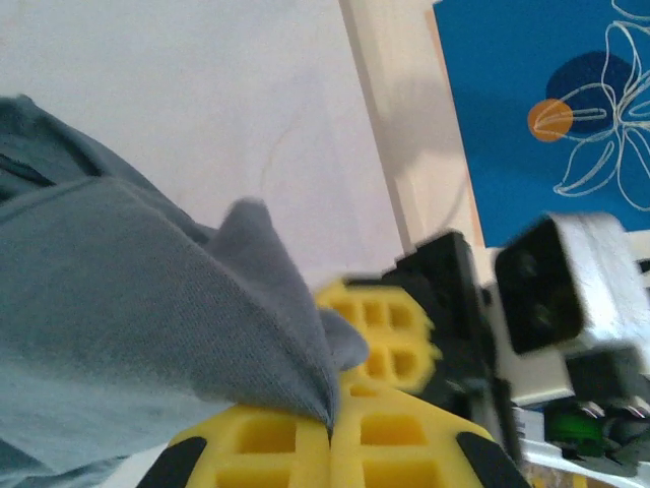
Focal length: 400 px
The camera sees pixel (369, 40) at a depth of 70.6 centimeters.
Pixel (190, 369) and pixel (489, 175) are 67.5 centimeters apart.
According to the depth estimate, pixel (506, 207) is 66.5 centimeters from the camera.
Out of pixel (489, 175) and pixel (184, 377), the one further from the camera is pixel (489, 175).
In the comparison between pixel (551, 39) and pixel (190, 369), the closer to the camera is pixel (190, 369).
